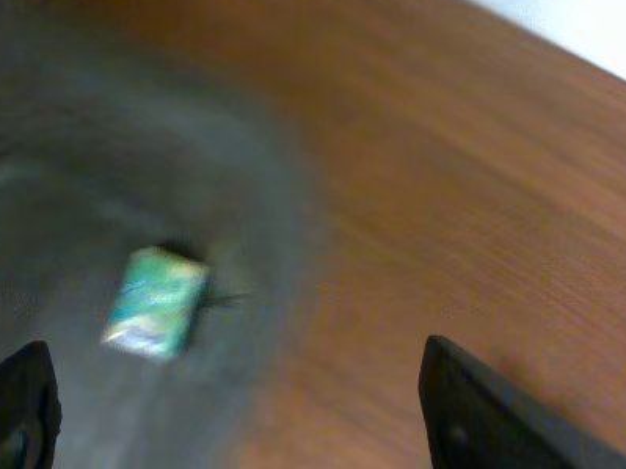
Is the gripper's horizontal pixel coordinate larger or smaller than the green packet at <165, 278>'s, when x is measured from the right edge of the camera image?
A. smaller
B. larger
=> A.
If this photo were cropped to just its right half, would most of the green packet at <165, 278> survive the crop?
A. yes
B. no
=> B.
